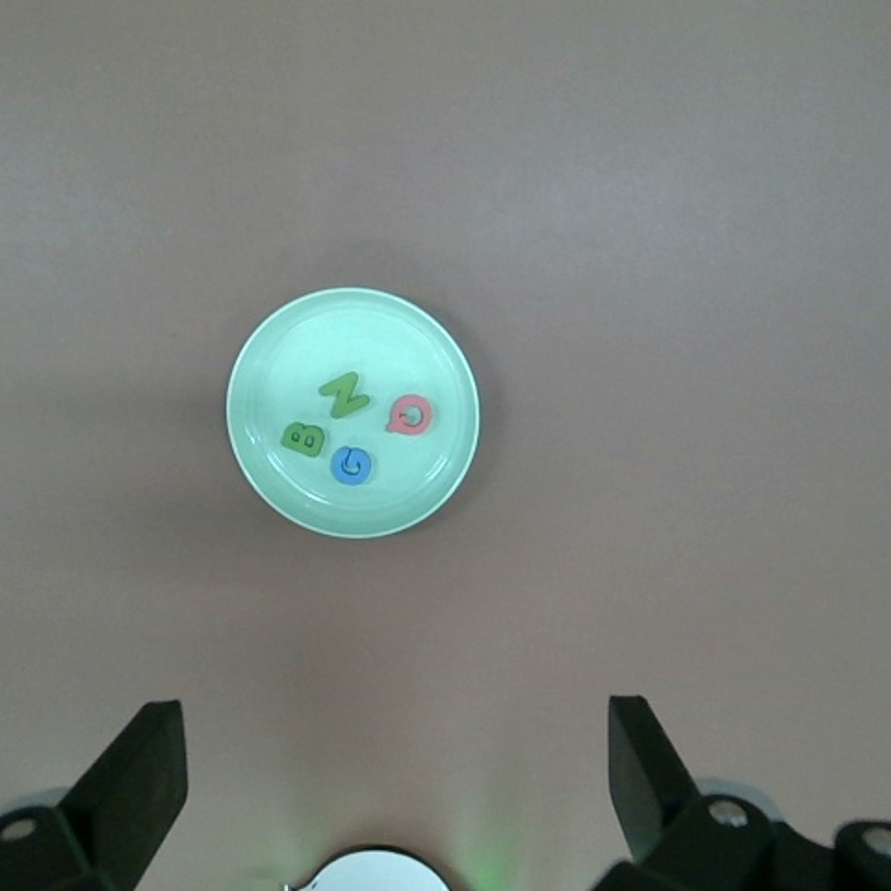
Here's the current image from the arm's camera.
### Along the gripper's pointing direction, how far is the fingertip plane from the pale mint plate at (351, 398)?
42.6 cm

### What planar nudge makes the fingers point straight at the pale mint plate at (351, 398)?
left: 6.0 cm; up: 5.2 cm

